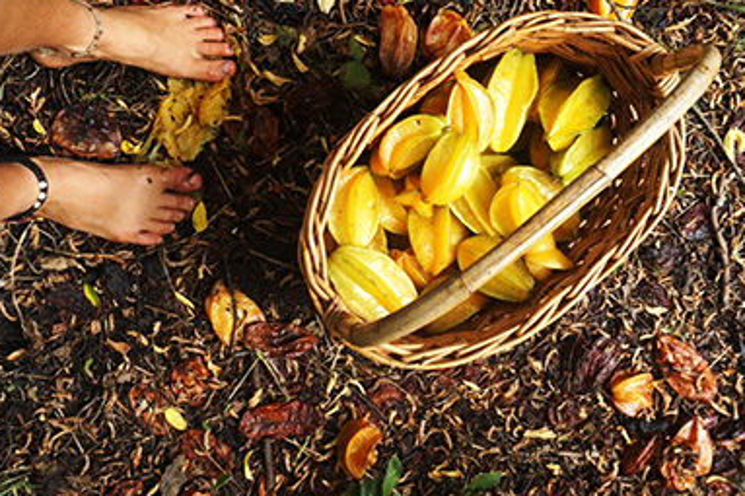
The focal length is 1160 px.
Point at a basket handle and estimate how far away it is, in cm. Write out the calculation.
Location: (557, 209)
Edges: (354, 345), (716, 61)
Apparent size = sqrt((716 - 354)**2 + (345 - 61)**2) = 460 px
Actual size ~ 42.4 cm
Depth = focal length * actual size / apparent size = 1160 * 42.4 / 460 = 106.9 cm
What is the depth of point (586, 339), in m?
1.467
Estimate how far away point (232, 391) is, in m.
1.434
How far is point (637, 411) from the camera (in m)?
1.469
